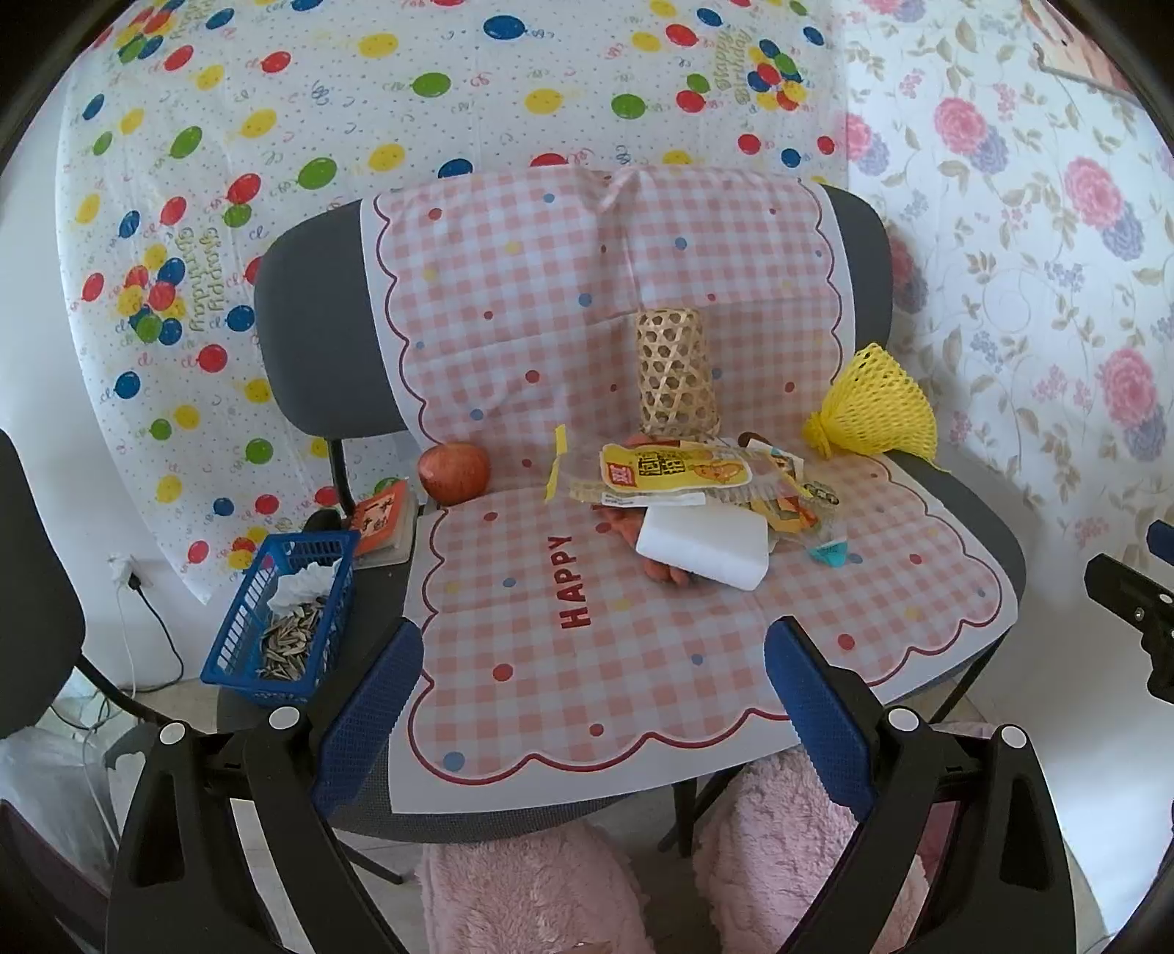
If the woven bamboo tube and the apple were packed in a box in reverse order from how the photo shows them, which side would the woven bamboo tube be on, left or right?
left

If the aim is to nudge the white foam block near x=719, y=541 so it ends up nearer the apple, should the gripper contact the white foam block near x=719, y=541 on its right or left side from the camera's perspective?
right

